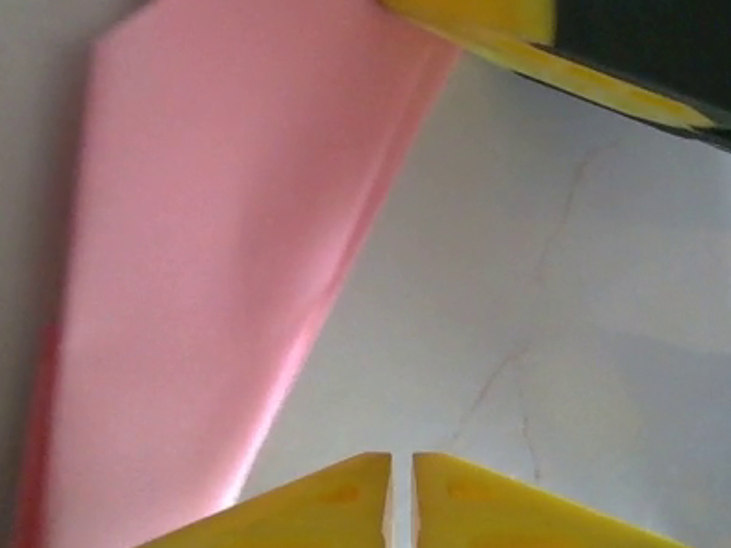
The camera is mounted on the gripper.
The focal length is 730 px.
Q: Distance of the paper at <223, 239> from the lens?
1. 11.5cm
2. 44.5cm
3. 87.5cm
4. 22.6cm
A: 1
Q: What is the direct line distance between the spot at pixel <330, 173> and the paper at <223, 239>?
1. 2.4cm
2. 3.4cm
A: 1
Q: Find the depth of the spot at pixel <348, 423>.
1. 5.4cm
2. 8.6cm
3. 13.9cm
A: 3
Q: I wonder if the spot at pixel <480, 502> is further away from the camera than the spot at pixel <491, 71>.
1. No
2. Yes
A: 1
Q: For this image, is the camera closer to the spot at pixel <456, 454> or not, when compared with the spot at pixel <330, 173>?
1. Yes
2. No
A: 2
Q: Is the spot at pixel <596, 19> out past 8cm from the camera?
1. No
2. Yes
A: 2
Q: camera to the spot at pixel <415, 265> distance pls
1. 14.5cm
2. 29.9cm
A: 1
